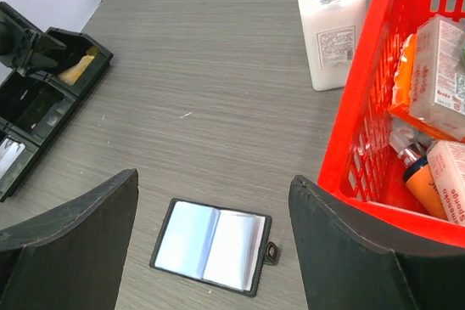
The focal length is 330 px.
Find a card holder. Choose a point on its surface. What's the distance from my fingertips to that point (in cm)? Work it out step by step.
Where the fingertips would meet: at (211, 180), depth ≈ 14.9 cm
Card holder: at (215, 246), depth ≈ 44.6 cm
Ahead = object depth − fingertip depth = 44.6 − 14.9 = 29.7 cm
Right of the fingertips ≈ -0.1 cm
Down from the fingertips ≈ 12.4 cm
Total distance = √(ahead² + right² + down²) = √(29.7² + (-0.1)² + 12.4²) = 32.2 cm
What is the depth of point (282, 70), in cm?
55.9
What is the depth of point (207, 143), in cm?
54.0
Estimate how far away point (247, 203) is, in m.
0.467
